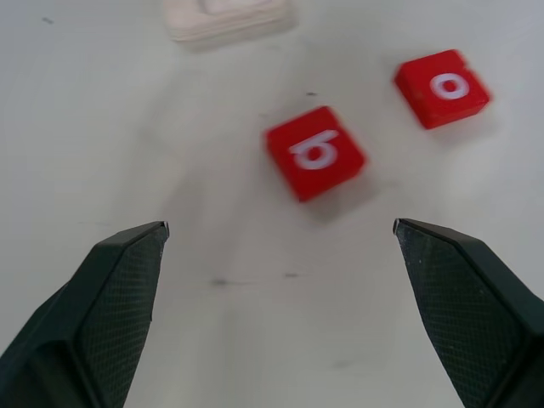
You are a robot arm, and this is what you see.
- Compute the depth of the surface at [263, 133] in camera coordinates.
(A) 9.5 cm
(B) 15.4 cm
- (B) 15.4 cm
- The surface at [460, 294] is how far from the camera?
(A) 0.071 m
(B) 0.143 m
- (A) 0.071 m
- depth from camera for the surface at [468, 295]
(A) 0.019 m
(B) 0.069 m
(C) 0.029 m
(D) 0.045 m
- (B) 0.069 m
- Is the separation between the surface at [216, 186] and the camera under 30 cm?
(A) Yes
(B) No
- (A) Yes
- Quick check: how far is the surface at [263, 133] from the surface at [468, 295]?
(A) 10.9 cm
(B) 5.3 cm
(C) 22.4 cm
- (A) 10.9 cm
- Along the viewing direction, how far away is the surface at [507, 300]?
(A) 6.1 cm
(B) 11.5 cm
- (A) 6.1 cm
